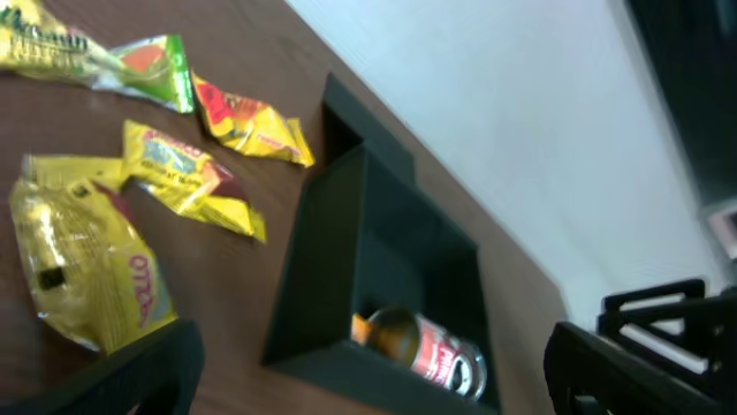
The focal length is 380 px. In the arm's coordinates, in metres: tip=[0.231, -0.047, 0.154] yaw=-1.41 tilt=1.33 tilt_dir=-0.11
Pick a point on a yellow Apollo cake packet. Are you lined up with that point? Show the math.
Yellow Apollo cake packet: pixel (247, 125)
Going straight down, the gripper lands: below the image
Error right in the image ≈ -0.004 m
Error up in the image ≈ 0.216 m
Image right, in the arm's axes = (cos(yaw), sin(yaw)) = (cos(-1.41), sin(-1.41)) = (0.160, -0.987)
Image up, in the arm's axes = (-sin(yaw), cos(yaw)) = (0.987, 0.160)
Move = error right × image right + error up × image up = -0.004 × (0.160, -0.987) + 0.216 × (0.987, 0.160) = (0.213, 0.039) m
Goal = tip + move = (0.231, -0.047) + (0.213, 0.039) = (0.444, -0.008) m
Distance to move = √(0.213² + 0.039²) = 0.217 m
Lined up (within 0.02 m)? 0.217 ≥ 0.02, so no
